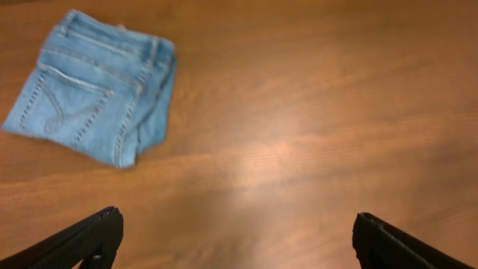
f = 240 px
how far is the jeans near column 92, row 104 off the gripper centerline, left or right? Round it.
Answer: Left by 25 cm
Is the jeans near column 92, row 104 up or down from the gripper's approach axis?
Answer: Down
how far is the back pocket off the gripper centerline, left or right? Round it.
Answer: Left by 29 cm
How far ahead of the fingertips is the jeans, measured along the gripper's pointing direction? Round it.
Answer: 31 cm
